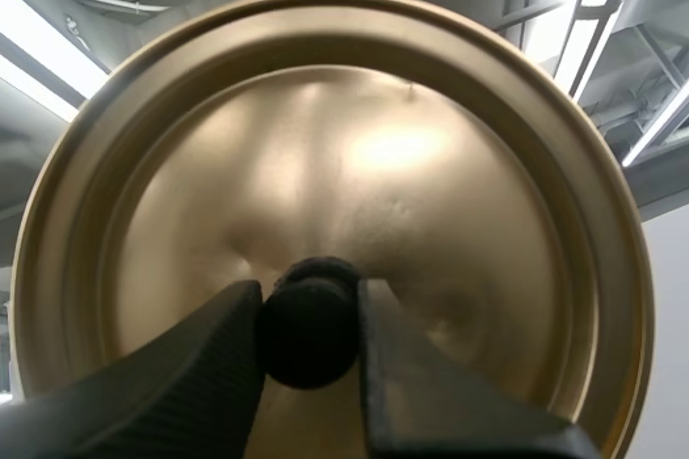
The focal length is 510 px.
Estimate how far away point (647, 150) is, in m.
4.557
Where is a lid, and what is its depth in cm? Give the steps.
Location: (361, 127)
Endpoints: (42, 174), (643, 247)
Size in pixels = sqrt((643 - 42)**2 + (247 - 174)**2) = 605 px
Physical size ~ 16.8 cm
Depth = focal length * physical size / size in pixels = 510 * 16.8 / 605 = 14.2 cm
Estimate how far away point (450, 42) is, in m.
0.146
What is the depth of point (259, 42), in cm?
14.7
